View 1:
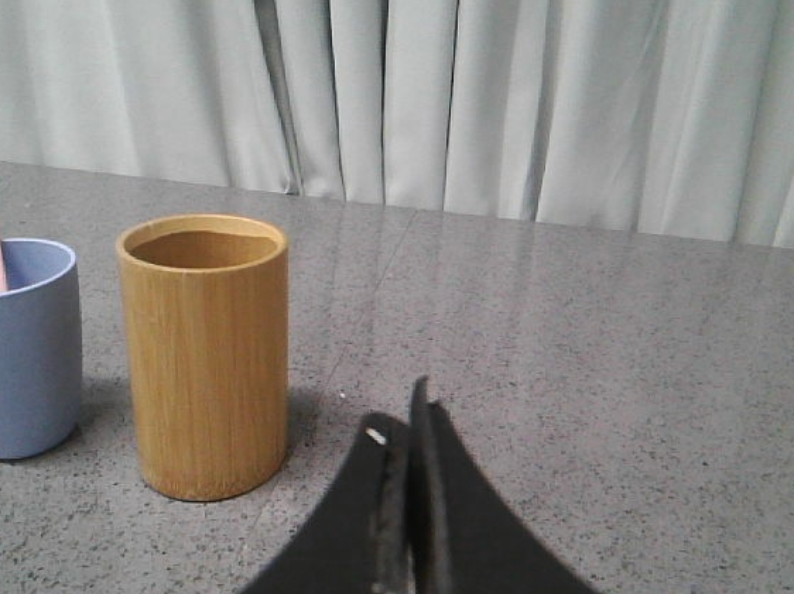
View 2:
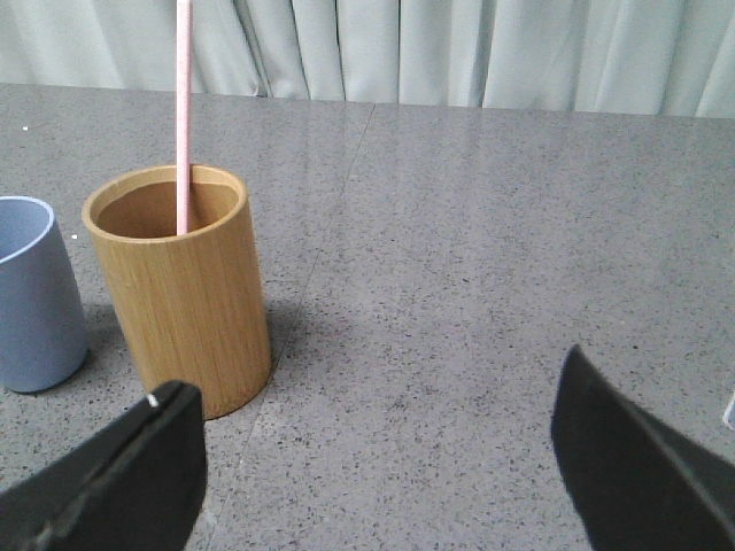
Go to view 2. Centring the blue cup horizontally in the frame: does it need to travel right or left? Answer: right
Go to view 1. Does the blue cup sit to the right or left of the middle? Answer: left
